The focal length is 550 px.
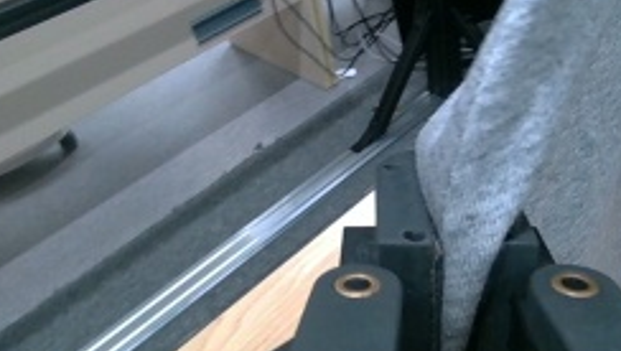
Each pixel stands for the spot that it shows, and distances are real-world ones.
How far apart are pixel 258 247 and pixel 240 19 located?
618 millimetres

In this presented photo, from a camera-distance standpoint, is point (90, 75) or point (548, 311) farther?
point (90, 75)

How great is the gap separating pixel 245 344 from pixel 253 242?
90.1cm

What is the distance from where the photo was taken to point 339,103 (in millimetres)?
1730

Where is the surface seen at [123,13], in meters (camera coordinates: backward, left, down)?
(-1.307, 0.419, -0.369)

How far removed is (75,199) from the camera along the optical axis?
1639 millimetres

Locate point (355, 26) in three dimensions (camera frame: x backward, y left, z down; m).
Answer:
(-2.041, -0.171, -0.554)

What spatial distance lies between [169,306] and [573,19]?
1.296 meters

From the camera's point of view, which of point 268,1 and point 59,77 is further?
point 268,1

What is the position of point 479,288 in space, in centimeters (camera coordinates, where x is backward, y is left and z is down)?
(-8.1, -2.6, 1.7)

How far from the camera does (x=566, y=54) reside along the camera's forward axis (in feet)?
0.260

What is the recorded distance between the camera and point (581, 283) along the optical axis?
70mm

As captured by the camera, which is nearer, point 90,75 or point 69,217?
point 90,75

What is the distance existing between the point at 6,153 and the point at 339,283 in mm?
1371

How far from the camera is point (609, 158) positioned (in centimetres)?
15.3

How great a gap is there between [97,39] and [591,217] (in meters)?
1.303

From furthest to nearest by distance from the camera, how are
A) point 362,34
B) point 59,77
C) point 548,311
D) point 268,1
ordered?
point 362,34 > point 268,1 > point 59,77 > point 548,311

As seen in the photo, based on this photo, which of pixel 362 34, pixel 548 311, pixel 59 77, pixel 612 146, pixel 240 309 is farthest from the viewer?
pixel 362 34

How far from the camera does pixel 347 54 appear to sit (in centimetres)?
191.8

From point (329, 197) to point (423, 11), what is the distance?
560 millimetres

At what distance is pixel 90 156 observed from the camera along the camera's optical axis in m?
1.775

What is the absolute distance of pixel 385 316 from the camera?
6.6 cm

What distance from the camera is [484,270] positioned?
8.1 centimetres
